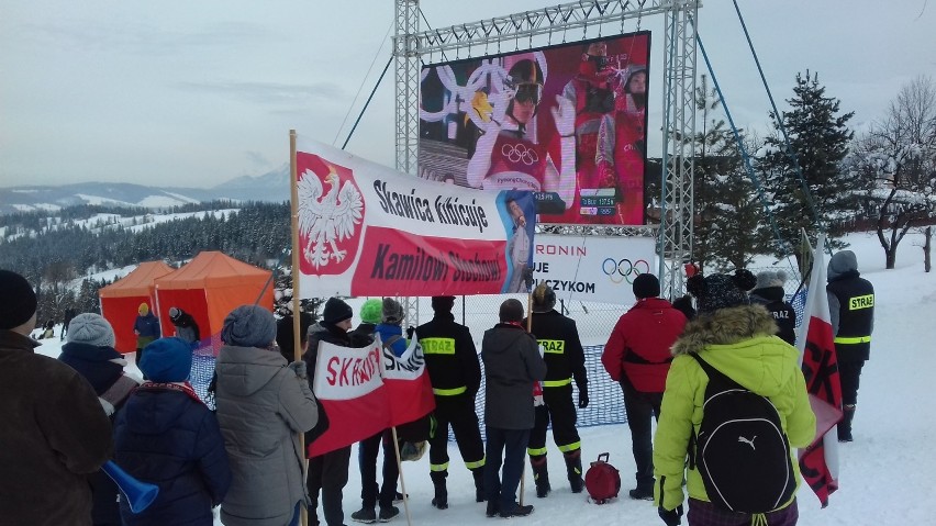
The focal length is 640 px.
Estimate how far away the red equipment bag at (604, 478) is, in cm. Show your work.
Endpoints: (602, 452), (602, 504)
Real span ≈ 39.5 cm
Apparent span = 504 - 452 = 52 px
Distance from the camera = focal length * real span / apparent span = 640 * 39.5 / 52 = 486.2 cm
